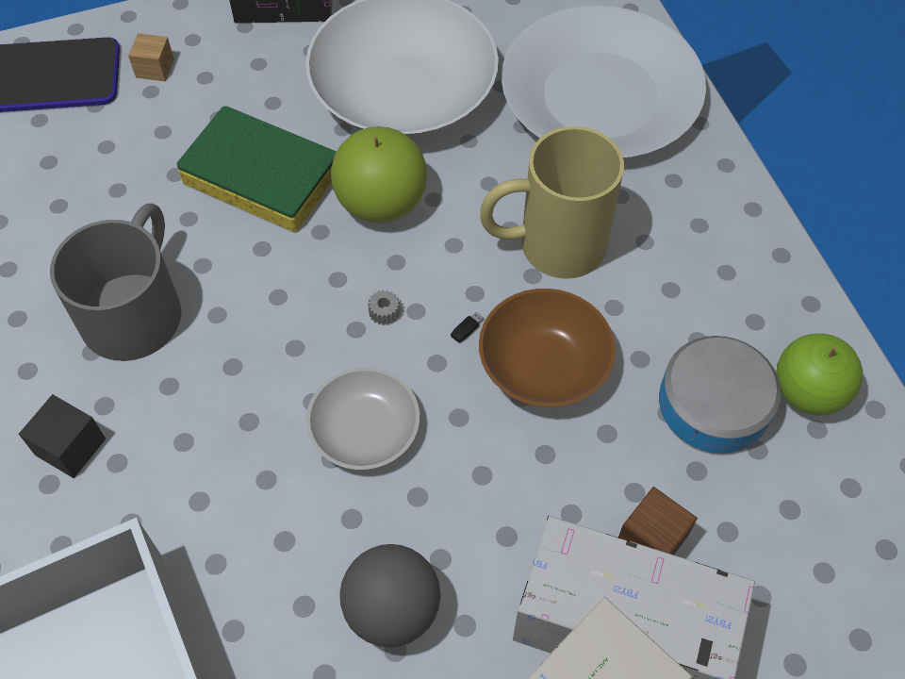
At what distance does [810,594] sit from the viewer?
77.9 centimetres

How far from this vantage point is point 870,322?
1685 mm

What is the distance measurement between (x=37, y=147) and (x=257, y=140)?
0.654ft

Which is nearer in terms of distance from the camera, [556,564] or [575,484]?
[556,564]

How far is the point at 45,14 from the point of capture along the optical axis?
2.004 metres

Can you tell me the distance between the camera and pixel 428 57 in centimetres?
102.6

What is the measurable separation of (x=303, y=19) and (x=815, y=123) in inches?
44.12

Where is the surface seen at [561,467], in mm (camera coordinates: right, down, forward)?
(80, 94, 826)

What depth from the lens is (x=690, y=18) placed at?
78.84 inches

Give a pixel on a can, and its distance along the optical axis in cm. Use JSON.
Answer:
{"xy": [719, 394], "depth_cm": 81.7}

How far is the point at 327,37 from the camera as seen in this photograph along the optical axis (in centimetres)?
100.3

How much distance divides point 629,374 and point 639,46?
337mm

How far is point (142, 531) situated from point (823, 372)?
1.590ft

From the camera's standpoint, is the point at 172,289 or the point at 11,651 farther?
the point at 172,289

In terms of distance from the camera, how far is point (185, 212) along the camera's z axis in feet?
3.091

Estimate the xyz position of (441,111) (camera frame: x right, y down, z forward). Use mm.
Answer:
(-10, -202, 993)

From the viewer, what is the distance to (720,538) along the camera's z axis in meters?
0.799

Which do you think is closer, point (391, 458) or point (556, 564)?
point (556, 564)
